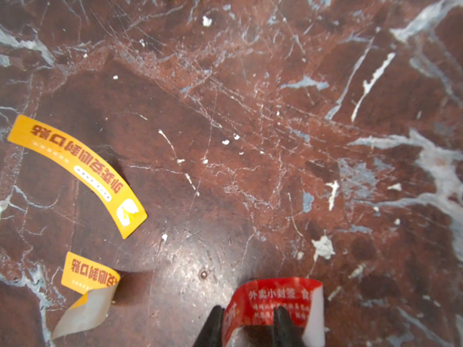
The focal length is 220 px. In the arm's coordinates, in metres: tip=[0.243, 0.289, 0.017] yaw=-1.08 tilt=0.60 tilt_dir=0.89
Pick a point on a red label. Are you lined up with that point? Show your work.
Red label: at (275, 295)
Where the gripper would land if lowered vertically: (253, 308)
Offset right in the picture ≈ 0.010 m
Offset up in the picture ≈ 0.006 m
Picture right, in the arm's axes = (cos(yaw), sin(yaw)) = (cos(-1.08), sin(-1.08)) = (0.471, -0.882)
Picture up, in the arm's axes = (-sin(yaw), cos(yaw)) = (0.882, 0.471)
Move = offset right · picture right + offset up · picture up = 0.010 · (0.471, -0.882) + 0.006 · (0.882, 0.471) = (0.010, -0.006) m
Target = tip + move = (0.243, 0.289) + (0.010, -0.006) = (0.253, 0.283) m
Distance to move = √(0.010² + (-0.006)²) = 0.012 m
Lined up (within 0.02 m)? 0.012 < 0.02, so yes
